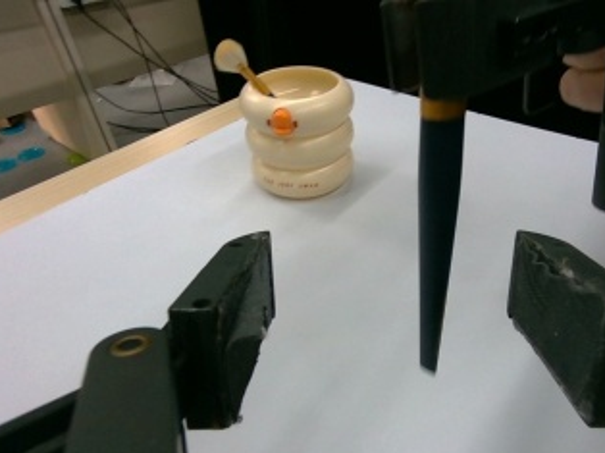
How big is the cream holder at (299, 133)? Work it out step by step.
True size: about 13.1 cm
Opposite edges: (296, 66), (296, 197)
Size in the image = 197 - 66 = 131 px
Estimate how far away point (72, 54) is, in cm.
143.1
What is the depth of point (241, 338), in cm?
8.2
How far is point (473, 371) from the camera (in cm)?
26.9
